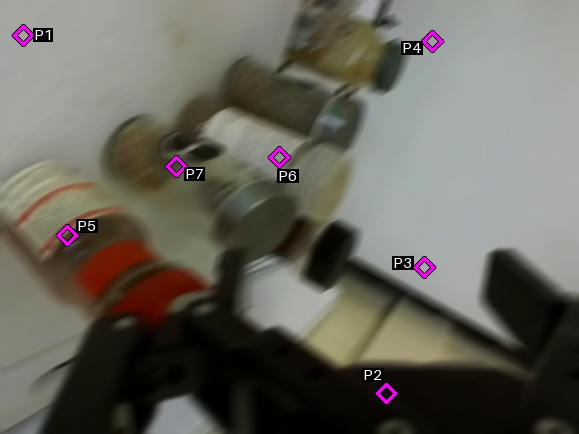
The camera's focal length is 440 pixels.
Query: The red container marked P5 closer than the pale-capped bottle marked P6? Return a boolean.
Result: True
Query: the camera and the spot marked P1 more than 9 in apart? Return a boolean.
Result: False
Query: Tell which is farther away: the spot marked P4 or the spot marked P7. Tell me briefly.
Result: That would be the spot marked P4.
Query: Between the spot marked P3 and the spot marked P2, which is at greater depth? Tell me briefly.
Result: I'd go with the spot marked P3.
